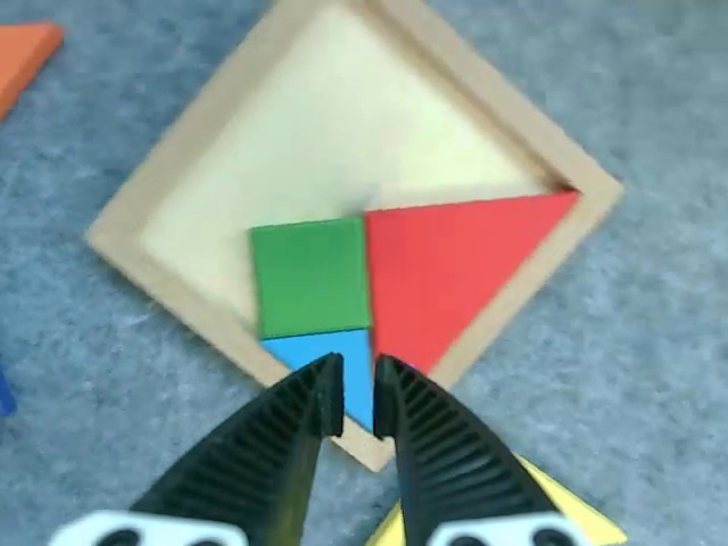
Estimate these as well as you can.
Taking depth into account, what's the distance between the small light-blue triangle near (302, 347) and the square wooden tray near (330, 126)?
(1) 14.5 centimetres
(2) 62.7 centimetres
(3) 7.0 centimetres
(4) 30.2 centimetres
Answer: (3) 7.0 centimetres
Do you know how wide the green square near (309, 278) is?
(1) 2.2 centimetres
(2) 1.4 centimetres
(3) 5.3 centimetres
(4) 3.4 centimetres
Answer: (4) 3.4 centimetres
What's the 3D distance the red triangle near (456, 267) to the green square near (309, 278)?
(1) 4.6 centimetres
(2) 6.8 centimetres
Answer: (1) 4.6 centimetres
